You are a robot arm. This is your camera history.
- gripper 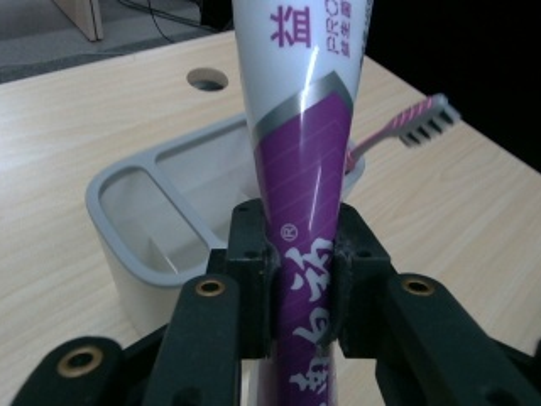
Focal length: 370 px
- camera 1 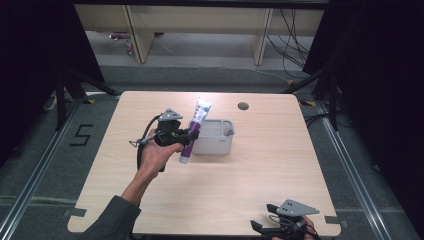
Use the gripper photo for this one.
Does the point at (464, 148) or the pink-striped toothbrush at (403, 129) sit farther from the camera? The point at (464, 148) lies farther out.
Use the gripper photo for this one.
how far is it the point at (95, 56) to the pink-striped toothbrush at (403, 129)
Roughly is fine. ~1553 millimeters
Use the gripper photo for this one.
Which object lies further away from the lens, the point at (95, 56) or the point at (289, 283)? The point at (95, 56).
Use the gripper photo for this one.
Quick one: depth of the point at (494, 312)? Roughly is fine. About 309 millimeters from the camera.
